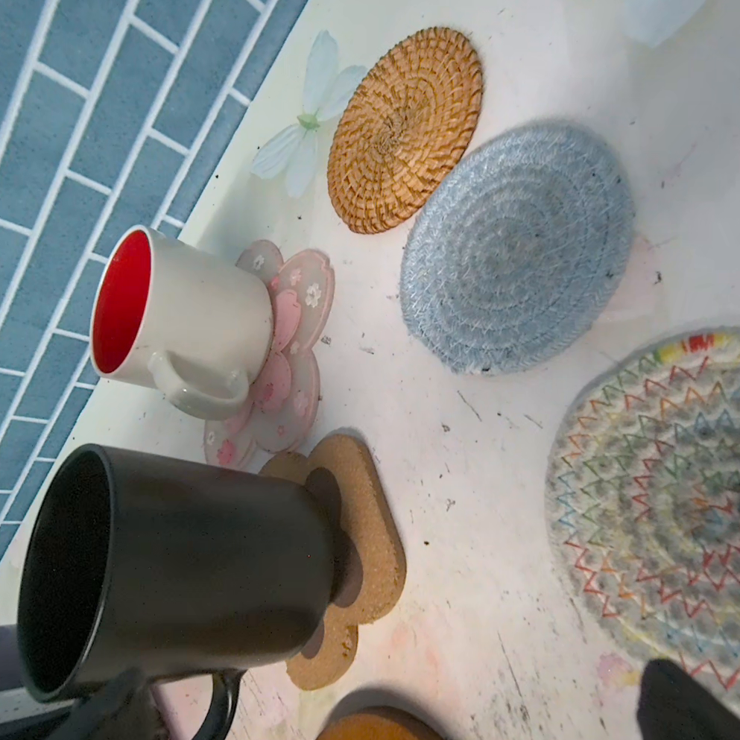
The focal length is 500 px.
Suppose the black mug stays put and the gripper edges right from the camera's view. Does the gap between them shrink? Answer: no
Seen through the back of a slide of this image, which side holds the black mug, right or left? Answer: right
